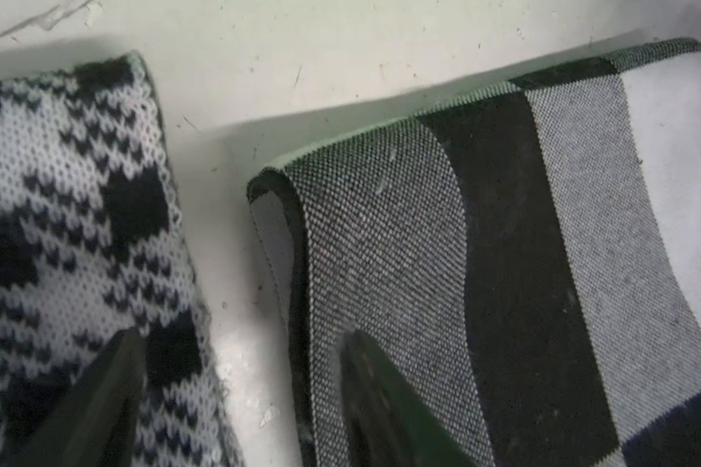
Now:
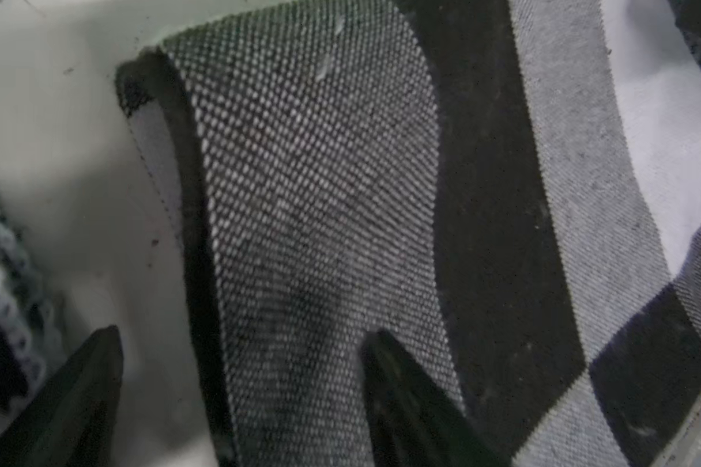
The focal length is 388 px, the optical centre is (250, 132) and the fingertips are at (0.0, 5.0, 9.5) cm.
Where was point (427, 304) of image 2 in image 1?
[460, 360]
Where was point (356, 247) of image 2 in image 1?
[402, 307]
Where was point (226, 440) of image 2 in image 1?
[307, 428]
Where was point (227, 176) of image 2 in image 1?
[320, 252]
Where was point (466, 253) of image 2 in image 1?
[495, 323]
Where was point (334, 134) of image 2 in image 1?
[386, 229]
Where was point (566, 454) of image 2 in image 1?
out of view
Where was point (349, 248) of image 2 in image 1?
[397, 307]
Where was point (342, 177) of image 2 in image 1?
[392, 257]
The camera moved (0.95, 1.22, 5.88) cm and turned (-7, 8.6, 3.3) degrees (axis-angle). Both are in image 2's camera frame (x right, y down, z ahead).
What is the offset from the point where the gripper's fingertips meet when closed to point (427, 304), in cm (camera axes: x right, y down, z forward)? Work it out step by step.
Match in image 1: (460, 360)
Lens distortion: small
Without the rotation = (460, 360) rotated by (7, -8.6, -3.3) degrees = (390, 279)
Disparity in x = 390 − 427 = -37 px
Pixels from centre = 390 − 250 = 140 px
Depth = (focal length × move right − pixels from centre × move ahead) ÷ disparity = (388 × 0.95 − 140 × 5.88) ÷ (-37) = (368.6 − 823.2) ÷ (-37) = -454.6 ÷ (-37) = 12.3 cm
Right of the camera ≈ 5.6 cm
Down from the camera ≈ 5.1 cm
From the fingertips = (right, down, depth) − fingertips = (5.6, 5.1, 12.3) − (0.0, 5.0, 9.5) = (5.6, 0.1, 2.8) cm
Between the fingers? no
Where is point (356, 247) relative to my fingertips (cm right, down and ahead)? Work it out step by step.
Match in image 1: (402, 307)
Lens distortion: small, but non-square pixels can throw off triangulation
Depth by eye ≈ 11.2 cm
Right of the camera ≈ 3.1 cm
Down from the camera ≈ 3.1 cm
From the fingertips = (right, down, depth) − fingertips = (3.1, 3.1, 11.2) − (0.0, 5.0, 9.5) = (3.1, -1.9, 1.7) cm
Between the fingers? no
